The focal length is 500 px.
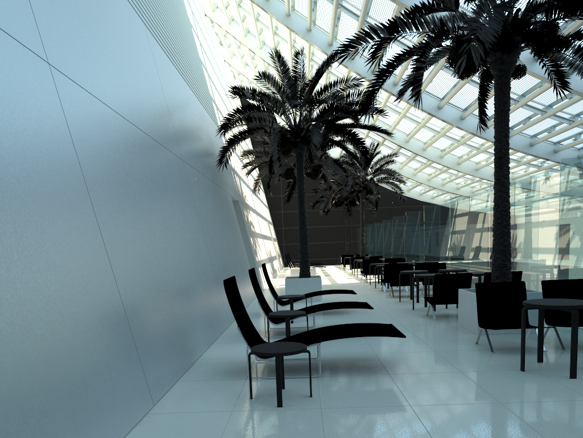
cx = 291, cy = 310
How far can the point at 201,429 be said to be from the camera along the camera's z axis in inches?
164

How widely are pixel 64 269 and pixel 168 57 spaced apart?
886 cm

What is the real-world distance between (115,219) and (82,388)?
7.13ft

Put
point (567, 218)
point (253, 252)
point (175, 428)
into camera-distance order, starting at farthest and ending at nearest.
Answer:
point (253, 252), point (567, 218), point (175, 428)

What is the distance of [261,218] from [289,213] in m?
11.4

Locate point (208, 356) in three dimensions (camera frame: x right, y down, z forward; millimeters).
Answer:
(-1181, 639, 7029)

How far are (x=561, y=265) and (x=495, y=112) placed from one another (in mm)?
2647

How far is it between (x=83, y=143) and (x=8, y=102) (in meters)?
1.22

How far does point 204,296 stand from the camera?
8285 millimetres

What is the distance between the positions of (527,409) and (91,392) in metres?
3.62

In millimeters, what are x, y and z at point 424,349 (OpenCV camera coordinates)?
(1851, 533, 6913)

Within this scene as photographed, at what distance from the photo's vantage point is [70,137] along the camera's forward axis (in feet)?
14.9

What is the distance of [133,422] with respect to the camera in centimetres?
429

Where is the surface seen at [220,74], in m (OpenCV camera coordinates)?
(-3.46, -11.44, 24.04)

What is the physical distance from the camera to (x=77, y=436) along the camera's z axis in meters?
3.36

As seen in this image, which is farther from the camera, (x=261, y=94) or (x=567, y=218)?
(x=261, y=94)

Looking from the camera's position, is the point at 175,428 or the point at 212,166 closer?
the point at 175,428

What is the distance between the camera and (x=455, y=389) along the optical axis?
16.4 feet

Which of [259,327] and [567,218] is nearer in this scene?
[567,218]

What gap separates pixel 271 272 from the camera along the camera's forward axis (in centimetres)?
2394

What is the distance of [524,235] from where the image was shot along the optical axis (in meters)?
9.91

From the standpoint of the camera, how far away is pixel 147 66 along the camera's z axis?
8.46 meters

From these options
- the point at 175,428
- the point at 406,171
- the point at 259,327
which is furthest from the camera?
the point at 406,171
